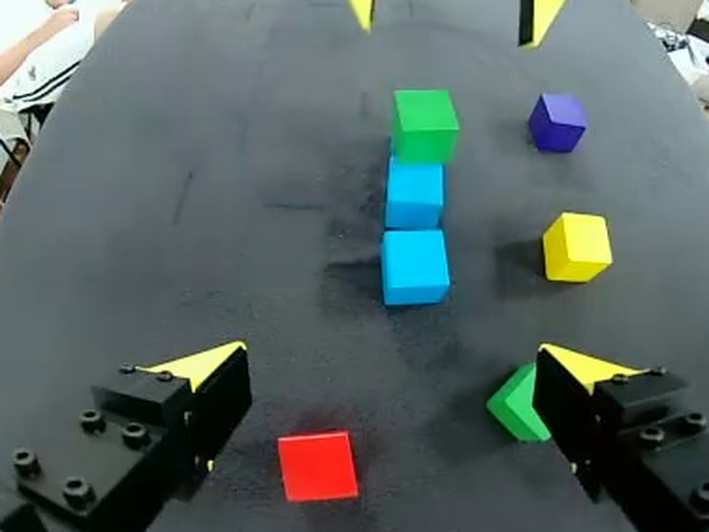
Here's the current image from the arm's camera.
What distance is there between the spot at pixel (375, 519) and the spot at pixel (657, 388)? Answer in metres. Just the number.
0.156
Need depth of the spot at pixel (657, 388) from the camera. Answer in metres. Just the number.
0.063
What's the camera depth reading for the spot at pixel (696, 183)? Answer in metres. Just the number.
0.248
Tell me which of the spot at pixel (414, 343) and the spot at pixel (375, 519) sits nearer to the lens.
spot at pixel (375, 519)
How far is it from the spot at pixel (153, 93) over to the spot at pixel (412, 344)? Answer in metres. Just the number.
0.283
Can you tell me which is farther away, the spot at pixel (153, 93) or the spot at pixel (567, 521)?
spot at pixel (153, 93)
What distance separates the spot at pixel (412, 344) from the camera? Answer in metres. Just the number.
0.207
